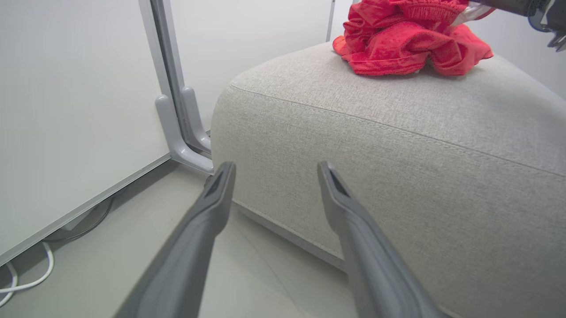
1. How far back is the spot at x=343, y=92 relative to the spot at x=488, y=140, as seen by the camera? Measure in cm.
7.2 centimeters.
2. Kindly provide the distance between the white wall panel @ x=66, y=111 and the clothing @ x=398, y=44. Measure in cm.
56.2 centimeters.
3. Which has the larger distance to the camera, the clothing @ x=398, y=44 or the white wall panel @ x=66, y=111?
The white wall panel.
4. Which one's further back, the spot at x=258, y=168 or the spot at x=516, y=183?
The spot at x=258, y=168.
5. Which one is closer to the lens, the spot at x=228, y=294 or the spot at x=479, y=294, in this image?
The spot at x=479, y=294.
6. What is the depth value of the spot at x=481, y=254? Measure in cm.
21.8 centimeters.
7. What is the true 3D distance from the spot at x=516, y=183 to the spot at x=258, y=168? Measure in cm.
29.8 centimeters.
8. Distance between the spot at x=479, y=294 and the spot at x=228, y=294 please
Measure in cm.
38.5 centimeters.
